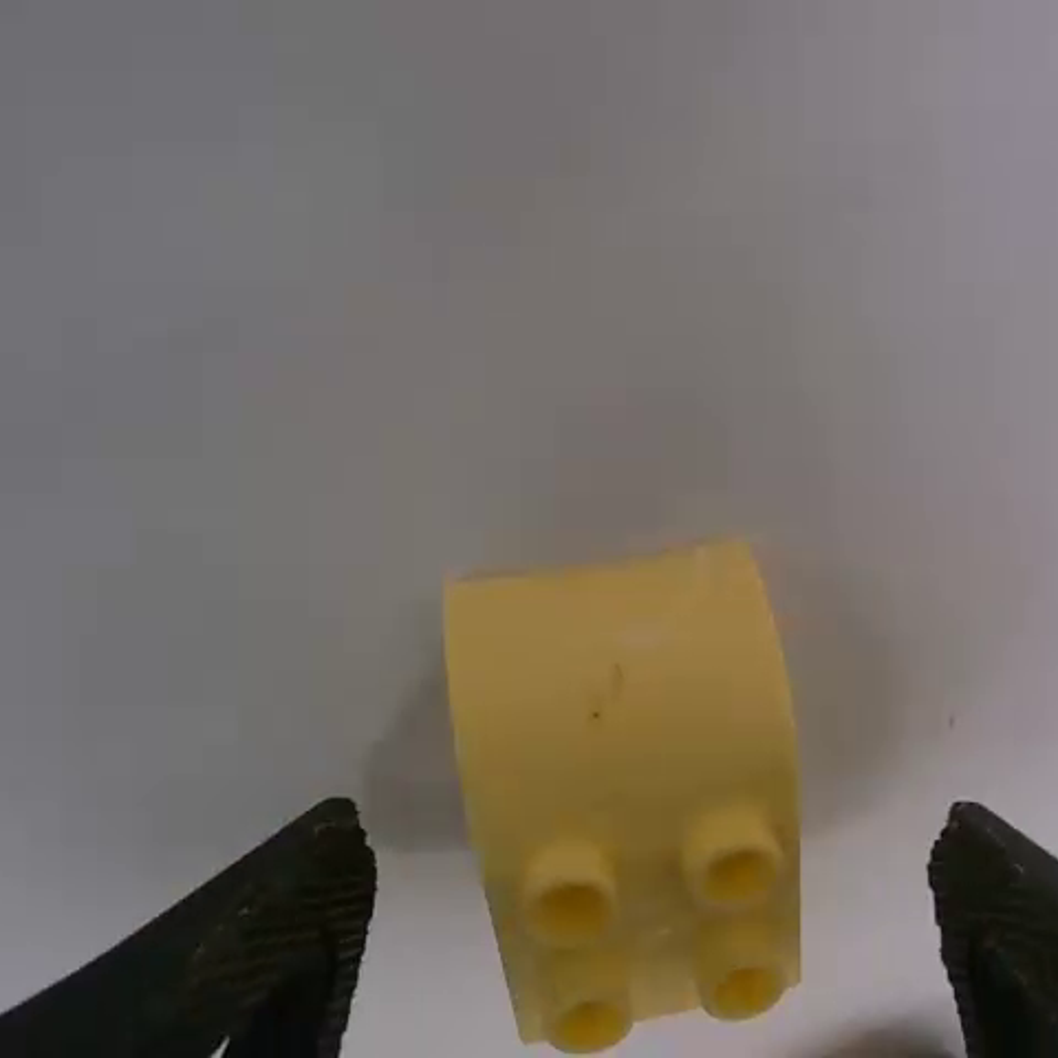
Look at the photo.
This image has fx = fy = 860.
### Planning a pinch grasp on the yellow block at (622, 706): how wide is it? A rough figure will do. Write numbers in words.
Three centimetres

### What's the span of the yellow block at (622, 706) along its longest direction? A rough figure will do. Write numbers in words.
Five centimetres

